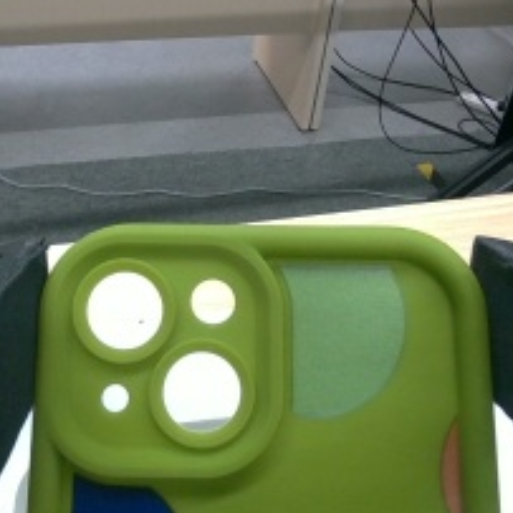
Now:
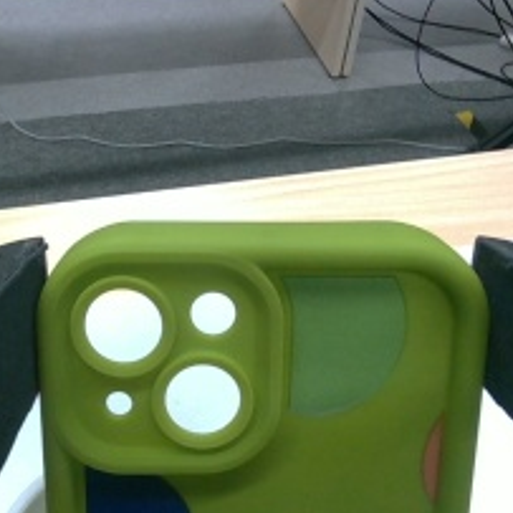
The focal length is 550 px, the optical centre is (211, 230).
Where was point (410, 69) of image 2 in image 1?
[374, 124]
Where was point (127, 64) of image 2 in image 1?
[107, 116]
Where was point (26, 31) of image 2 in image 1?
[9, 83]
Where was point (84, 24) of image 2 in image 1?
[66, 77]
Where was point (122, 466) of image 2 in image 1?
moved
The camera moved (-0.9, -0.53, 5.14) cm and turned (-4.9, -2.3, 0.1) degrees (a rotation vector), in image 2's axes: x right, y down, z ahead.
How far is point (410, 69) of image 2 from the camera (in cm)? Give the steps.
Same point in image 1: (374, 124)
Lens distortion: small
Corrected for the turn = (374, 124) rotated by (4.9, 2.3, -0.1) degrees = (402, 72)
Disparity in x = 402 - 410 = -8 px, too small to triangulate
Estimated depth: about 170.8 cm
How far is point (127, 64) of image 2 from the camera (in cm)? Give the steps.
Same point in image 1: (107, 116)
Lens distortion: small
Corrected for the turn = (107, 116) rotated by (4.9, 2.3, -0.1) degrees = (127, 67)
Disparity in y = 67 - 64 = 3 px, too small to triangulate
Estimated depth: about 173.0 cm
